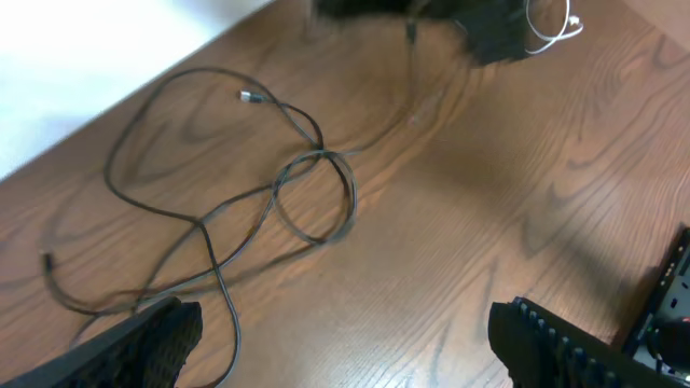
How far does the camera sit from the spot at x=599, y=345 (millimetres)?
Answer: 70 millimetres.
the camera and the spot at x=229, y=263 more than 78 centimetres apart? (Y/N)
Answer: N
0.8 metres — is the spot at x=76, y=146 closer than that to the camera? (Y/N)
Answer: Y
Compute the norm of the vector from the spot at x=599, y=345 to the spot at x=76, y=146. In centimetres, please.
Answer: Estimated: 57.5 centimetres.
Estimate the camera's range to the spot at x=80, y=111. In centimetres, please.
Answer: Its depth is about 44.9 centimetres.
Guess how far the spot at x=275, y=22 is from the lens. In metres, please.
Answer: Its depth is about 0.564 metres.
